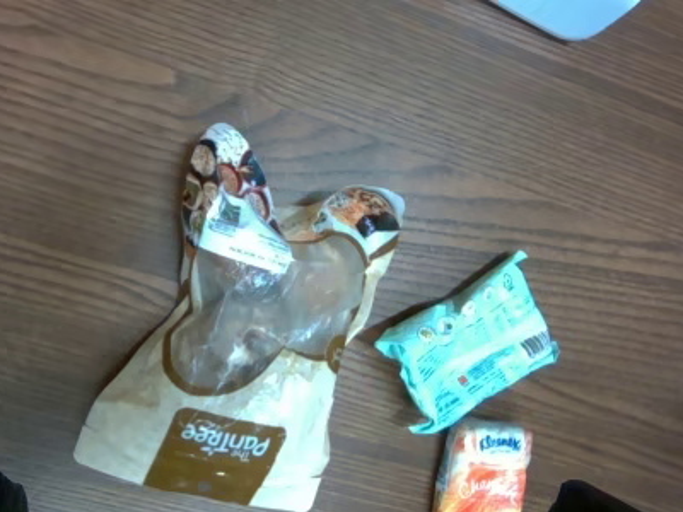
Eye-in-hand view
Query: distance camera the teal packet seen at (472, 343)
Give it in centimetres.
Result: 35.2cm
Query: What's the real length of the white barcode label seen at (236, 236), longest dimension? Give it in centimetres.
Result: 4.6cm
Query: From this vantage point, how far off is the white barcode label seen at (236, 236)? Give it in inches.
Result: 11.4in
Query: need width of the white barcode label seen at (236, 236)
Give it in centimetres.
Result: 2.6cm
